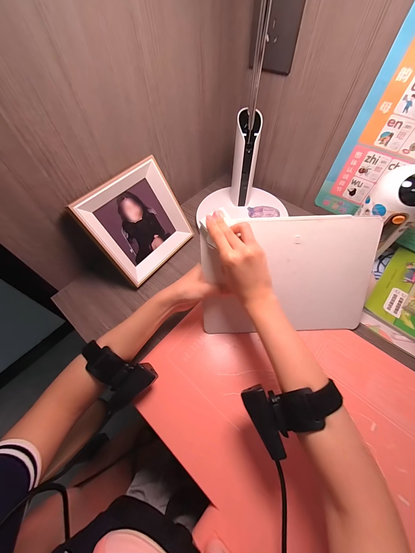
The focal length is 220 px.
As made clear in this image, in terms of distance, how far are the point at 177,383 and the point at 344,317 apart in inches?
11.77

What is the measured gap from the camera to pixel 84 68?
0.925ft

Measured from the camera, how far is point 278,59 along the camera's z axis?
0.385 meters

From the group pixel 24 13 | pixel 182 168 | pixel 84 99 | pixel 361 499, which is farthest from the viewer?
pixel 182 168

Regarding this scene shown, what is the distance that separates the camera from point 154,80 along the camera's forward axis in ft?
1.161

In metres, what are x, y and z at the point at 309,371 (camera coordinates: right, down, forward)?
(0.108, 0.100, 0.228)

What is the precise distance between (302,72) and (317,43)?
39 mm

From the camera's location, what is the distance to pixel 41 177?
0.309 meters

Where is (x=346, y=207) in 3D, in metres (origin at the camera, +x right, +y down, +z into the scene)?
(0.303, -0.150, 0.472)

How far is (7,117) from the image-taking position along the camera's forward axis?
25.5 centimetres

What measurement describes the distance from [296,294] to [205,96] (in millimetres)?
438

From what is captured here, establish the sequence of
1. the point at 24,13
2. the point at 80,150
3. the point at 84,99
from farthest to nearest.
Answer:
the point at 80,150 > the point at 84,99 > the point at 24,13

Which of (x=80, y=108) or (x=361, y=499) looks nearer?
(x=361, y=499)

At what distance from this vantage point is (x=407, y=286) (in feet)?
1.331

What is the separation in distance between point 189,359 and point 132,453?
12.24 inches

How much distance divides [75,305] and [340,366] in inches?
18.89

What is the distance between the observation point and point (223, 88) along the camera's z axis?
0.462 metres

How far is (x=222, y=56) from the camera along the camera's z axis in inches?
16.61

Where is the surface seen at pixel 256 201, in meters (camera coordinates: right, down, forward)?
(0.122, -0.188, 0.542)

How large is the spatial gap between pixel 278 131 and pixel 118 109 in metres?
0.325

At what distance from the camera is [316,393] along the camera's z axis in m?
0.216

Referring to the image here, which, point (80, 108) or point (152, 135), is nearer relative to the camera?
point (80, 108)

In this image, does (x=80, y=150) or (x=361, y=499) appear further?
(x=80, y=150)
